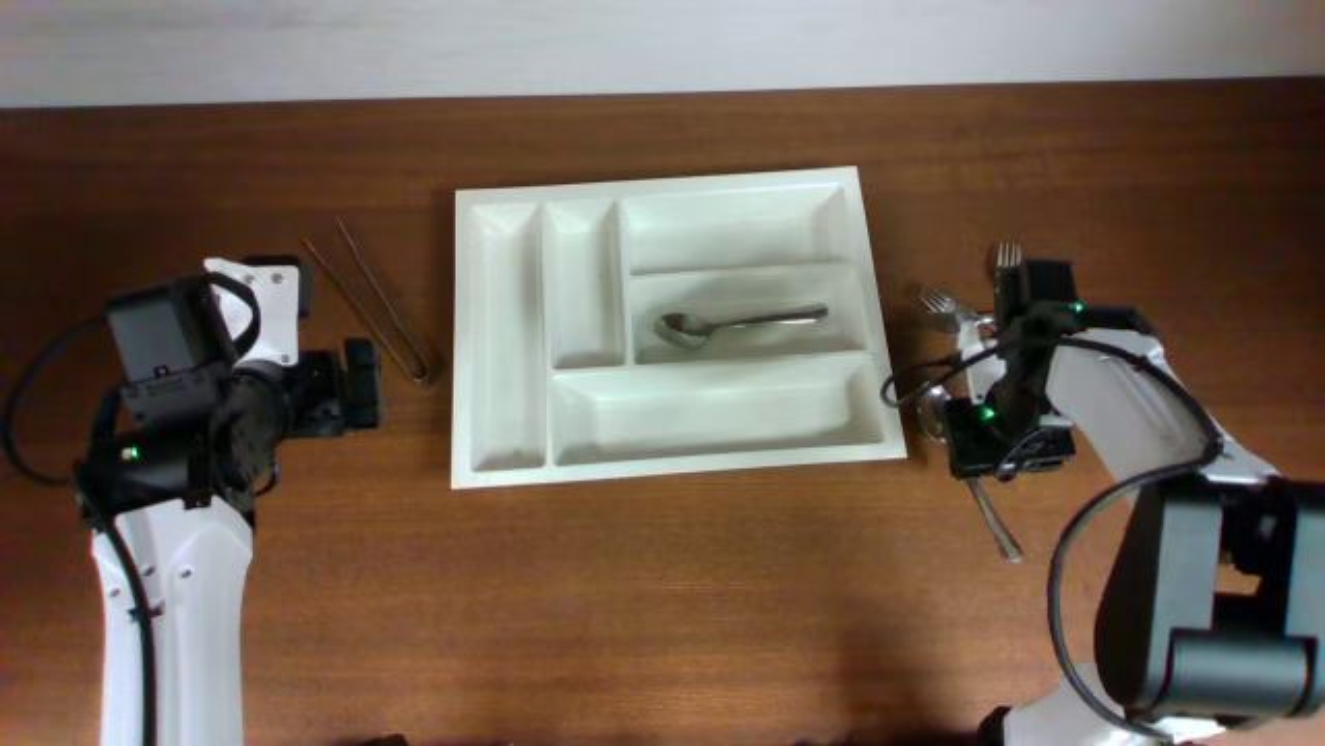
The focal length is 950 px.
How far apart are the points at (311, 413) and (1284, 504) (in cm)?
60.4
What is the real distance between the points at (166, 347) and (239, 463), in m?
0.087
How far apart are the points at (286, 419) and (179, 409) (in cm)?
9.5
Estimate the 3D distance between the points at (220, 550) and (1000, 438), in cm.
59.1
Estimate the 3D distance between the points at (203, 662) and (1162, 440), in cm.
50.3
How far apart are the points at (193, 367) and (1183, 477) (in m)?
0.541
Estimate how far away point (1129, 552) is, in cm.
49.1
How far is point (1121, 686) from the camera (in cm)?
48.9
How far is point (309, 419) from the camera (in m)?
0.680
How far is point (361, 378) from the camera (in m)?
0.693
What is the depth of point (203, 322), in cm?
56.7
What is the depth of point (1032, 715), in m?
0.653
